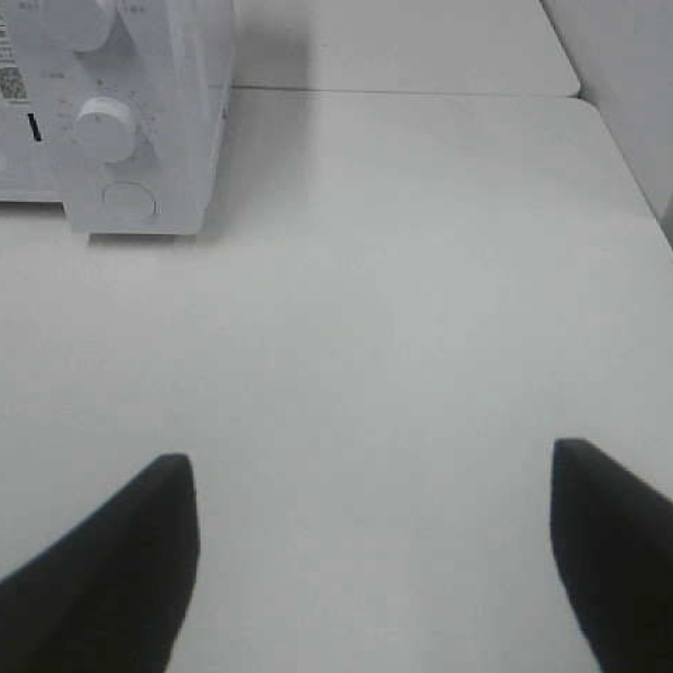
<question>Which way must you shift to be aligned with the microwave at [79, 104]: left or right?
[1] right
[2] left</question>
<answer>2</answer>
<question>Which way must you shift to be aligned with the round button at [129, 202]: left or right?
[1] left
[2] right</question>
<answer>1</answer>
<question>How far ahead along the tool axis is the round button at [129, 202] from the TCP?
[1] 153.0 inches
[2] 15.2 inches
[3] 70.8 inches
[4] 32.8 inches</question>
<answer>2</answer>
<question>How far is the microwave from the tool's pointing line, up or down, in the wrist camera image?
[1] down: 1.4 inches
[2] up: 1.4 inches</question>
<answer>2</answer>
